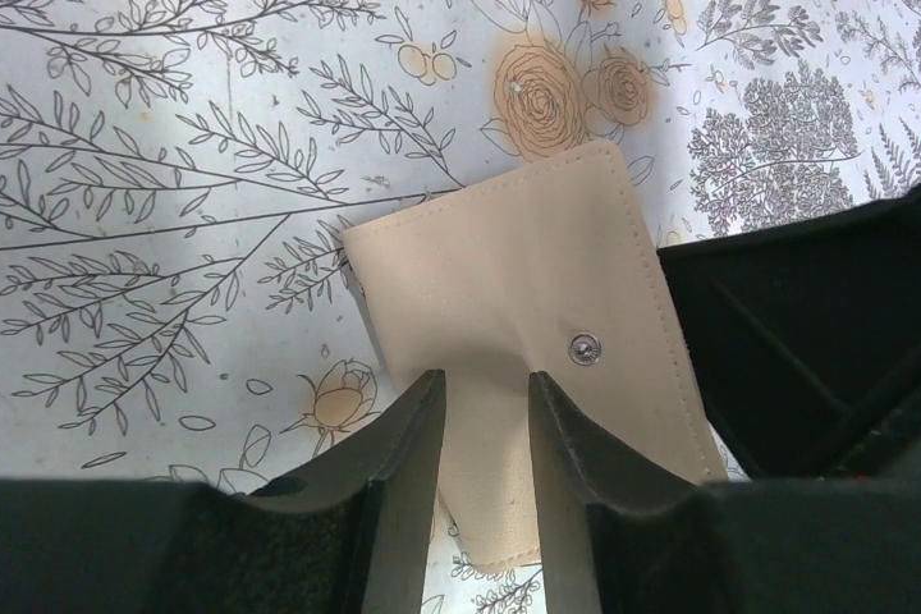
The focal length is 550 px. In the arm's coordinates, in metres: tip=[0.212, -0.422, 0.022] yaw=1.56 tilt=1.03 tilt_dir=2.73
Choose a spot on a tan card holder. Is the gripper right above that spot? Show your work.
Tan card holder: at (509, 274)
Going straight down, the gripper lands at: (478, 380)
Offset right in the image ≈ 0.005 m
Offset up in the image ≈ 0.029 m
Image right, in the arm's axes = (cos(yaw), sin(yaw)) = (cos(1.56), sin(1.56)) = (0.011, 1.000)
Image up, in the arm's axes = (-sin(yaw), cos(yaw)) = (-1.000, 0.011)
Move = offset right × image right + offset up × image up = 0.005 × (0.011, 1.000) + 0.029 × (-1.000, 0.011) = (-0.029, 0.005) m
New position = tip + move = (0.212, -0.422) + (-0.029, 0.005) = (0.183, -0.417) m
Length of the move = √((-0.029)² + 0.005²) = 0.029 m
Lined up (within 0.02 m)? 0.029 ≥ 0.02, so no
